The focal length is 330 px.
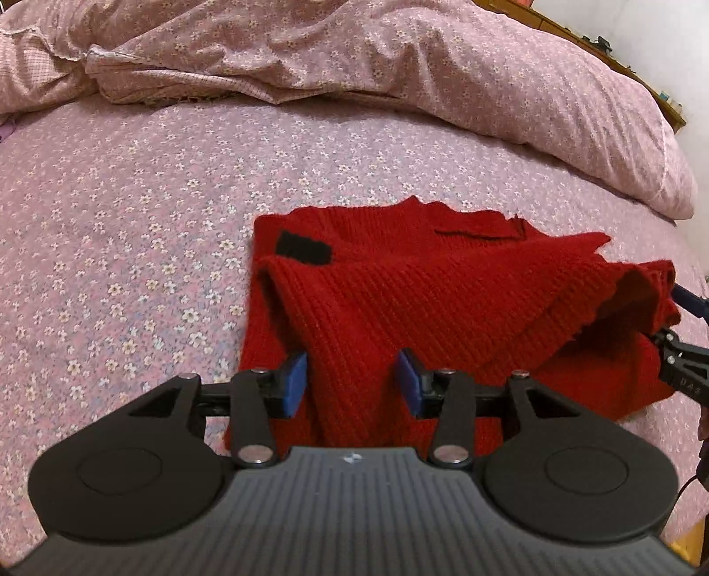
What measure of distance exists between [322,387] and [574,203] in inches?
19.26

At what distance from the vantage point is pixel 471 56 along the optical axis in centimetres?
36.9

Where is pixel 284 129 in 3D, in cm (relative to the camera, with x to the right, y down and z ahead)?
(-8.5, -18.1, 36.6)

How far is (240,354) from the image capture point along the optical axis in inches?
7.66

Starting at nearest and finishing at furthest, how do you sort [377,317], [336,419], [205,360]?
[336,419]
[377,317]
[205,360]

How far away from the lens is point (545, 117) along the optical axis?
419mm

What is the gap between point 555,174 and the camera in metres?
0.46

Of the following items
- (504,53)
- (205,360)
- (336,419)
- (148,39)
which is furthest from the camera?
(504,53)

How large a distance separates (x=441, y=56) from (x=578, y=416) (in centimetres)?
46.0

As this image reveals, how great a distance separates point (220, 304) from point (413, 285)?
13.9cm

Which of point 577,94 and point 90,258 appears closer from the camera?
point 90,258

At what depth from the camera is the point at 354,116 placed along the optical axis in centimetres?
41.2

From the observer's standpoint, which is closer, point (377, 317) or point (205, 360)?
point (377, 317)

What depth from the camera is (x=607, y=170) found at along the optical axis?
47.5 centimetres

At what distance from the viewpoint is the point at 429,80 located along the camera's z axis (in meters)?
0.39

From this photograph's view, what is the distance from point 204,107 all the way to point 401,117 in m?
0.28

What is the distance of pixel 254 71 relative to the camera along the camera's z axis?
0.35 meters

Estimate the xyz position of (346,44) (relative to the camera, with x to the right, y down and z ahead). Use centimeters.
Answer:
(-1.1, -29.7, 34.4)

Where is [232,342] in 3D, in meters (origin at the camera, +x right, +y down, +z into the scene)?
(-0.082, 0.042, 0.209)

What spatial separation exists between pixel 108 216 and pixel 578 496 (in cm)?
35.4

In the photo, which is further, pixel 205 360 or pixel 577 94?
pixel 577 94

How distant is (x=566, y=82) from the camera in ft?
1.34

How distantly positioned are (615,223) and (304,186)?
51.4 centimetres
